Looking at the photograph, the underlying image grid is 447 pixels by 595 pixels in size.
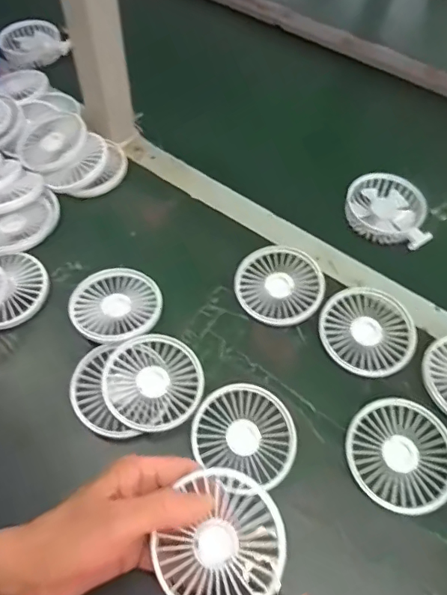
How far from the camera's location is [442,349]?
46.6cm

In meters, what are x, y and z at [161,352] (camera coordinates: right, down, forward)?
(-0.059, 0.050, 0.461)

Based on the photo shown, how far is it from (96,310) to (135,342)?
0.180 feet

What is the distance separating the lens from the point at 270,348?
1.555 feet

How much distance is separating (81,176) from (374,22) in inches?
28.63

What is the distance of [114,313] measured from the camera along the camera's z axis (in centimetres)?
47.7

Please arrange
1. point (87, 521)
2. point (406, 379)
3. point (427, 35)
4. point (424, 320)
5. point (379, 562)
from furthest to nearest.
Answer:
point (427, 35) → point (424, 320) → point (406, 379) → point (379, 562) → point (87, 521)

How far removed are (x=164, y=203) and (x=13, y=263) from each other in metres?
0.18

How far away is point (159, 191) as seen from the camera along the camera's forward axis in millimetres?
568

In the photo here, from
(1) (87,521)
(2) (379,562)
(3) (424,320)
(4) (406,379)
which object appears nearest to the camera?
(1) (87,521)

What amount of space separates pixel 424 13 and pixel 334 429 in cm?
85.3

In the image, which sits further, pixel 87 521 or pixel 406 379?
pixel 406 379

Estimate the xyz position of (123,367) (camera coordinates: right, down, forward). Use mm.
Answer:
(-92, 63, 448)

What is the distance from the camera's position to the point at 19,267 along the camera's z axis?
1.678 feet

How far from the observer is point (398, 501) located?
1.329ft

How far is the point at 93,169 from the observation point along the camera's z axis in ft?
1.78

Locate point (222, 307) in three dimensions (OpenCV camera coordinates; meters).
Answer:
(-0.001, 0.009, 0.495)

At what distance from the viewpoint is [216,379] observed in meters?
0.46

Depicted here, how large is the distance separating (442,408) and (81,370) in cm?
32.5

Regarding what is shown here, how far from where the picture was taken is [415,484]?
41.2 cm

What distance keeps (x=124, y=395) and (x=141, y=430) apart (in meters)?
0.04

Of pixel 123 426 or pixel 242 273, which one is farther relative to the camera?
pixel 242 273

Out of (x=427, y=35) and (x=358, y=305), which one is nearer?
(x=358, y=305)
